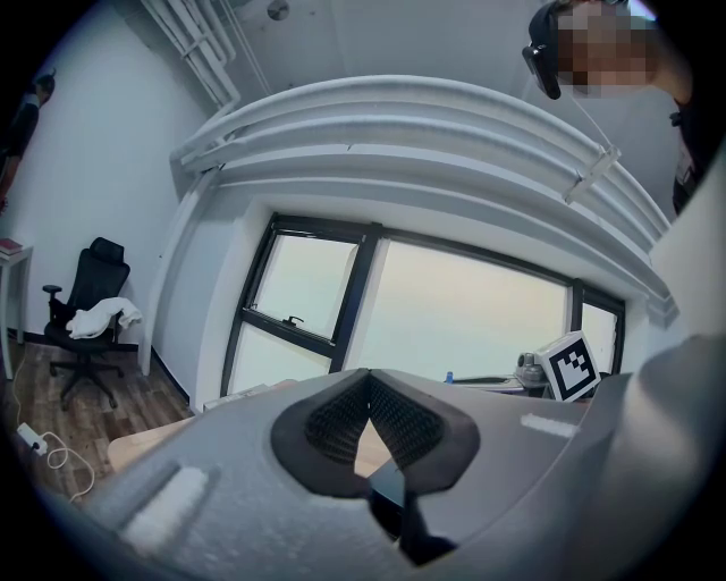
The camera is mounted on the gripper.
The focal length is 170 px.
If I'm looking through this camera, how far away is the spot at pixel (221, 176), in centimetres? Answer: 121.2cm
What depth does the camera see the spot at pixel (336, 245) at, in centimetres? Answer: 124.9cm
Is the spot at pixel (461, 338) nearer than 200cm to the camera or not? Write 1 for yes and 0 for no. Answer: 1
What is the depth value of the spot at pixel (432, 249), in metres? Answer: 1.133m
